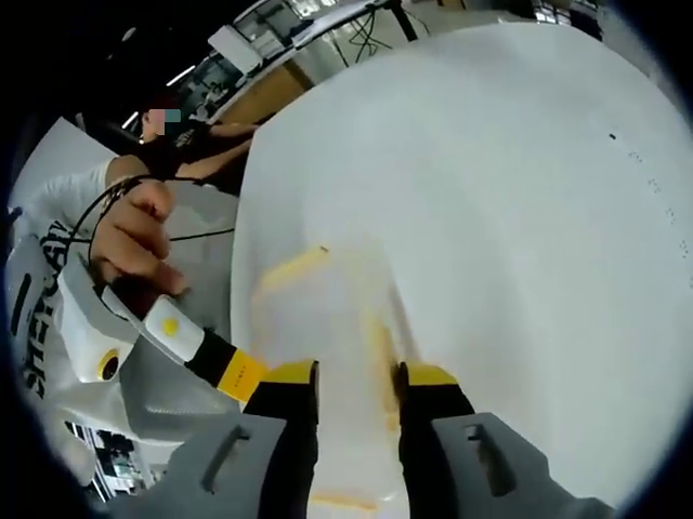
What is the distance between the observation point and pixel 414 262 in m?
0.198

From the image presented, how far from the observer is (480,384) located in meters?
0.138

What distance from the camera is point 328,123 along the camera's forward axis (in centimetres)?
34.6

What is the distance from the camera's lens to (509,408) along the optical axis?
0.118 meters

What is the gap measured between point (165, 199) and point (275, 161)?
1.034 ft

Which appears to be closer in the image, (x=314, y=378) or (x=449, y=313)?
(x=314, y=378)

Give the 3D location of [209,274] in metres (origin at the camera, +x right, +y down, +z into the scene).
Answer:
(-0.247, 0.018, 0.336)

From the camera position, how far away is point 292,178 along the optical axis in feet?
1.089

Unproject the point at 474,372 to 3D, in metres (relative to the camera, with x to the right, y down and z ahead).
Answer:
(0.092, 0.084, 0.144)

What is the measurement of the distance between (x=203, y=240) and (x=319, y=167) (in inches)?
9.55

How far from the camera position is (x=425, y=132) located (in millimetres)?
240

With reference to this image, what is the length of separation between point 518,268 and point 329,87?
0.532 meters

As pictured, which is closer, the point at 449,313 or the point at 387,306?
the point at 449,313

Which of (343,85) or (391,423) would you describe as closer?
(391,423)

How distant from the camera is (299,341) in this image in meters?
0.229

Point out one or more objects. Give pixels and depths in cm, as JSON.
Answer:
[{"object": "table", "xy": [520, 195], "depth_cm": 16.5}]

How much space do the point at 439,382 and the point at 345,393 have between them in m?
0.129

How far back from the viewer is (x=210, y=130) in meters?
0.898
